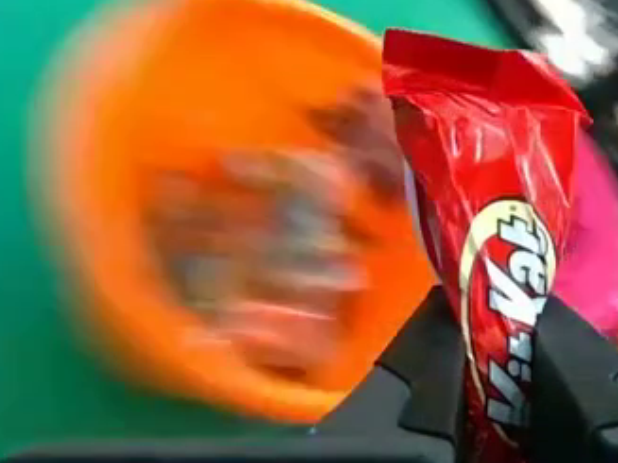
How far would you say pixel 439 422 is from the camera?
62 millimetres

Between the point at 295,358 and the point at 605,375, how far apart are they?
0.196 meters

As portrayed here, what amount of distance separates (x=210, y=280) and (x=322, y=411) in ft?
0.274

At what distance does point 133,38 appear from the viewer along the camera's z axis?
8.32 inches

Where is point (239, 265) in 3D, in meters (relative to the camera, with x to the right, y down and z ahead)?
(-0.027, 0.014, 0.263)

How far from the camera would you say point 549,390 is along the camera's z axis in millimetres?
75

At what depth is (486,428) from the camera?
8.0 centimetres

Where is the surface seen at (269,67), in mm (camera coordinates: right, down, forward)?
(-16, -72, 274)

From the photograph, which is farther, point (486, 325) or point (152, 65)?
point (152, 65)

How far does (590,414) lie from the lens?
0.061m

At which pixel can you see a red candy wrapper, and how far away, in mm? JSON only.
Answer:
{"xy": [488, 227], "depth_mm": 86}

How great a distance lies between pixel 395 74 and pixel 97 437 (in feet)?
0.808

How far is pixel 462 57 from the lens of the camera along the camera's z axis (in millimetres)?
98

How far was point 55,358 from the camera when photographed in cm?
29.6

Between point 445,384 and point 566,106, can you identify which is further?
point 566,106

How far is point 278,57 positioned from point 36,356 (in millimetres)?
166

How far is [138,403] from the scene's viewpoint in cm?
30.3

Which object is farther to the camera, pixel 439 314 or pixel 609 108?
pixel 609 108
